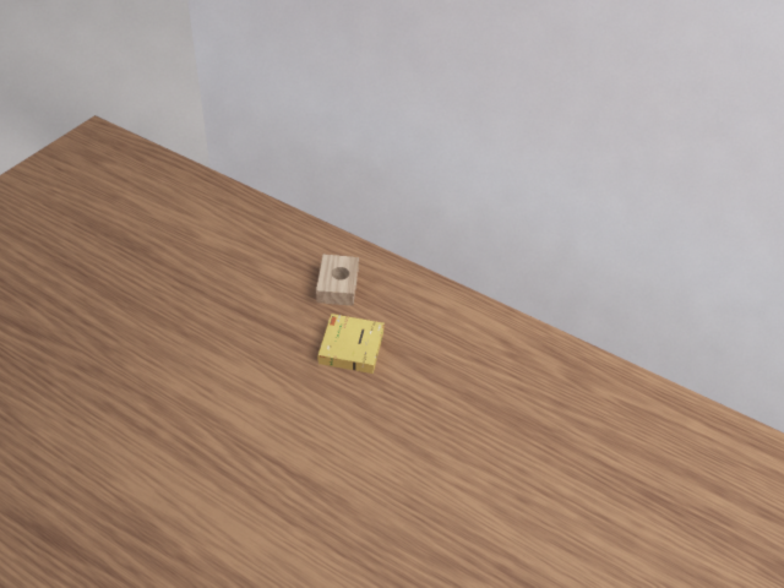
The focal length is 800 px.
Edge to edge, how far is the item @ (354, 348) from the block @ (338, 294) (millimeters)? 39
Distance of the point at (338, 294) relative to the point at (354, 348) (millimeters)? 108
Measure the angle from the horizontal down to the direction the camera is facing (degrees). 46
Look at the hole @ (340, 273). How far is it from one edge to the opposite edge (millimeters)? 29
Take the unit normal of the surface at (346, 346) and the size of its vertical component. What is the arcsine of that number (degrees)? 90
